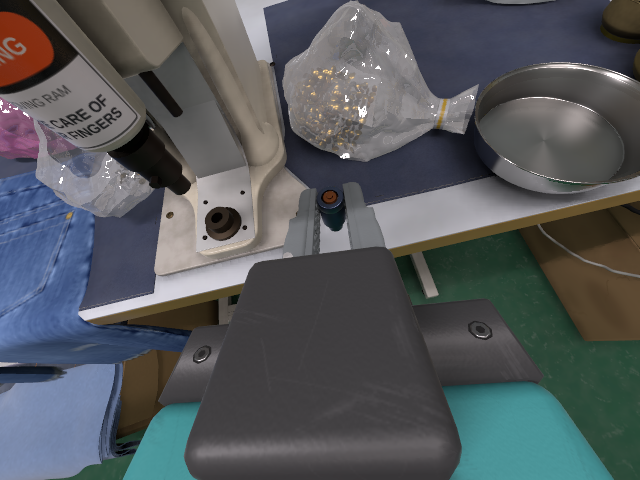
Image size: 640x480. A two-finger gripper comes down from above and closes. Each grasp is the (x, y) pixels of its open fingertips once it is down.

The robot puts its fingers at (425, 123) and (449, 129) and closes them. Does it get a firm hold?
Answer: Yes

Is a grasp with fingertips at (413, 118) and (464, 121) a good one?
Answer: Yes

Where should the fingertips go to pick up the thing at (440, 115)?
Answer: [[422, 125], [452, 126]]

